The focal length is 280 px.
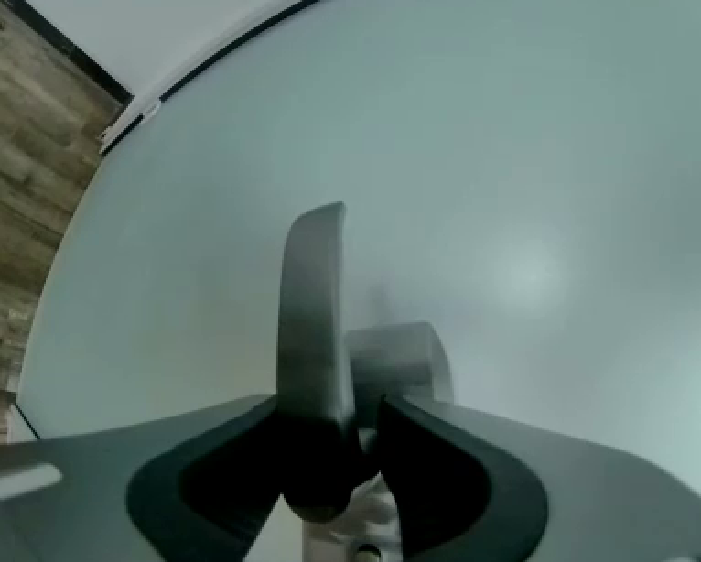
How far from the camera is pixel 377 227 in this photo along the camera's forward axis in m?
0.184

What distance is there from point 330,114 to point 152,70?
96.2 cm

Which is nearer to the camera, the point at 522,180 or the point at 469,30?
the point at 522,180

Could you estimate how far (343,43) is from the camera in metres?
0.301

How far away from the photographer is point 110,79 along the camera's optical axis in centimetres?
66.7

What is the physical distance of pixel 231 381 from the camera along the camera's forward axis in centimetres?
19.7

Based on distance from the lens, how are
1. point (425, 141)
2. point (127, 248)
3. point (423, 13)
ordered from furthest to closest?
1. point (127, 248)
2. point (423, 13)
3. point (425, 141)

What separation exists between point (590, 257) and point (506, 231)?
0.162 ft

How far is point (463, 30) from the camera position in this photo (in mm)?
220

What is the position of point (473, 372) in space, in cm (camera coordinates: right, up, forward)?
(6.3, -4.7, 13.3)

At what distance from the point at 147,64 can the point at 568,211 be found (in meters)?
1.191

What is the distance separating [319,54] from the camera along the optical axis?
1.031 feet

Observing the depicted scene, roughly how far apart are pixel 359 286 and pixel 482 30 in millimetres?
296

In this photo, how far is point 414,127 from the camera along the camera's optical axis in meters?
0.201

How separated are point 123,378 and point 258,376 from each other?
21.4 cm

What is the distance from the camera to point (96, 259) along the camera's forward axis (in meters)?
0.408

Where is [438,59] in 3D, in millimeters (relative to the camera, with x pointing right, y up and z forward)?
(88, 215, 219)

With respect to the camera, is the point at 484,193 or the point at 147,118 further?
the point at 147,118

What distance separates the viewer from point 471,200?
16.2 centimetres

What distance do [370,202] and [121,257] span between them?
40.3 cm

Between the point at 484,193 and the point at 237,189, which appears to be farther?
the point at 237,189

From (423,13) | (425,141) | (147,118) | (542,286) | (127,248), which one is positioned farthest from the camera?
(147,118)

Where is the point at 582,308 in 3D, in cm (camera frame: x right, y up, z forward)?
(11.9, -1.5, 11.9)
